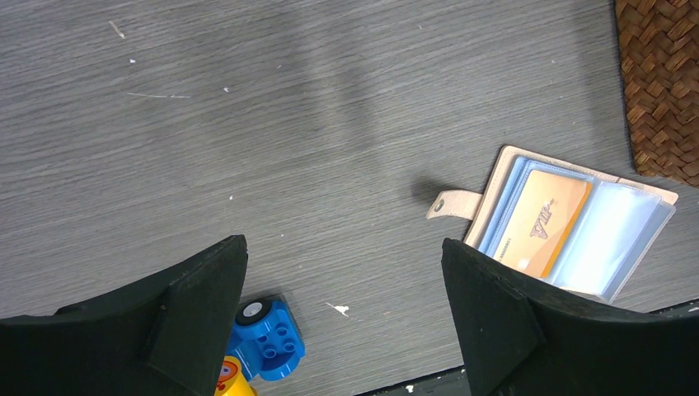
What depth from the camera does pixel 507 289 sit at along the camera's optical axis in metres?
0.090

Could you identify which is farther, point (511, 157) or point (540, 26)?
point (511, 157)

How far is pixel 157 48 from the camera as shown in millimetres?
212

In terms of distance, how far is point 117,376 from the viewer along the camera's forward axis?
6.7 cm

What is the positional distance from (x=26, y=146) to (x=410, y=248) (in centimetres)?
26.8

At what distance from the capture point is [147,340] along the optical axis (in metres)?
0.077

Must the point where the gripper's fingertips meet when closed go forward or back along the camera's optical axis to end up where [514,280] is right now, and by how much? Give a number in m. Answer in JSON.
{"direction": "back", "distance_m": 0.054}

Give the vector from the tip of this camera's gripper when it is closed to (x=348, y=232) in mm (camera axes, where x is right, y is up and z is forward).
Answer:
(2, -7, 120)

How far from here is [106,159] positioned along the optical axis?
9.09 inches

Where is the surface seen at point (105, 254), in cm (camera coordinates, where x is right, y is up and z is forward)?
(-17.5, -4.0, 25.4)

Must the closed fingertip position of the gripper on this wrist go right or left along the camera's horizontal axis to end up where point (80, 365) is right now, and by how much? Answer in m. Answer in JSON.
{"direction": "left", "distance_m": 0.041}

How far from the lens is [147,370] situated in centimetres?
7.7

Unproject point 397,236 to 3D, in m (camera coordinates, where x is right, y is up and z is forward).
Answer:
(0.037, -0.029, 0.276)

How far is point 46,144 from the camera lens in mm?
224

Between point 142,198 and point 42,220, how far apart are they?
6.9cm

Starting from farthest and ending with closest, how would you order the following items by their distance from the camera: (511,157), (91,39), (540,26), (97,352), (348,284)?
(348,284) > (511,157) > (540,26) > (91,39) > (97,352)

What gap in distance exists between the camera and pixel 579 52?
0.791ft

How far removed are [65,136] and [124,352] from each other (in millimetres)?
217

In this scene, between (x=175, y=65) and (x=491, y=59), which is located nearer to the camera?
(x=175, y=65)

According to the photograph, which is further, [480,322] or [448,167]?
[448,167]

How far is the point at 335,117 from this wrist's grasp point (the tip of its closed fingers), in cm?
11.5

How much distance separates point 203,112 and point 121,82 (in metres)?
0.050

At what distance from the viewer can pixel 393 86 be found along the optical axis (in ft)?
0.772

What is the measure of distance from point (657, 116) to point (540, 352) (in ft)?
0.819

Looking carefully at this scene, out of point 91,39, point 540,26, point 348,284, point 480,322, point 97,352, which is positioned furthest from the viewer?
point 348,284

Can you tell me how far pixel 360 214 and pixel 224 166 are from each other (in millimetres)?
102

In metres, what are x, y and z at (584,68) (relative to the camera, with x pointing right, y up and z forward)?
(0.163, 0.091, 0.245)
